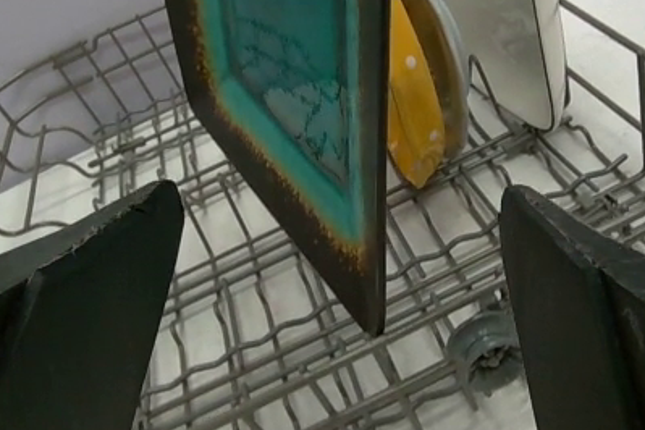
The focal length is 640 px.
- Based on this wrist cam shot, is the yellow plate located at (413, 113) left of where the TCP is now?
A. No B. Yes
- A
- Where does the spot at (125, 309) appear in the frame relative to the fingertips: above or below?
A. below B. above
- A
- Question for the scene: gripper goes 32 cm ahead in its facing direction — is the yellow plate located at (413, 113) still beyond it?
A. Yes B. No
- B
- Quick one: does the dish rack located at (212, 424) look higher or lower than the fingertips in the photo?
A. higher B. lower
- B
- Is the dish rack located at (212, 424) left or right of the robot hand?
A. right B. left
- B
